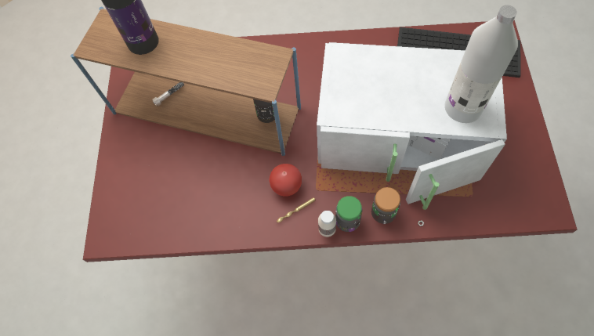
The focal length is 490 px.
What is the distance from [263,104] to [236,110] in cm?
13.5

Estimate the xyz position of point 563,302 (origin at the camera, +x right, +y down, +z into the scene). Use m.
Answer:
(1.087, 0.551, 1.980)

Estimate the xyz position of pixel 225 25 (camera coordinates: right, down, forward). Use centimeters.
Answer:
(-39.2, -77.9, 270.1)

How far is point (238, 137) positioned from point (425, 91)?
51.7cm

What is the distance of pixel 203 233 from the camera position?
125.4cm

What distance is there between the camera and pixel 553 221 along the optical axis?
121.7cm

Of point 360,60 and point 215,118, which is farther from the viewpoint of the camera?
point 215,118

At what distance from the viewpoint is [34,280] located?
2145mm

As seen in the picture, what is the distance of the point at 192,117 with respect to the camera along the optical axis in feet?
4.575

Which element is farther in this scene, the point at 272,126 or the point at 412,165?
the point at 272,126

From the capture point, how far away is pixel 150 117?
1.402 metres

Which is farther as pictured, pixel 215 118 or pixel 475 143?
pixel 215 118

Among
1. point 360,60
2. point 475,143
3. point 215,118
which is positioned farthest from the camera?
point 215,118

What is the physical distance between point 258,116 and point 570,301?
1535 mm

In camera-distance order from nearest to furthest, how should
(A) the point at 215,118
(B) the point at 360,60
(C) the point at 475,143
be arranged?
1. (B) the point at 360,60
2. (C) the point at 475,143
3. (A) the point at 215,118

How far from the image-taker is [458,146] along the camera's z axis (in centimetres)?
129.8

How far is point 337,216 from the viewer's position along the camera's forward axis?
3.866 ft

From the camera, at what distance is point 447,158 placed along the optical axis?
108.4cm

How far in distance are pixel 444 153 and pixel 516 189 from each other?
8.01 inches

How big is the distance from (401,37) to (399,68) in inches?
12.56

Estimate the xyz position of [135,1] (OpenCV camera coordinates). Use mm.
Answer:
(-344, -355, 1056)

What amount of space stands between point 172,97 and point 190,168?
235 mm

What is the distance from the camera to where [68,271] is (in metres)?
2.153
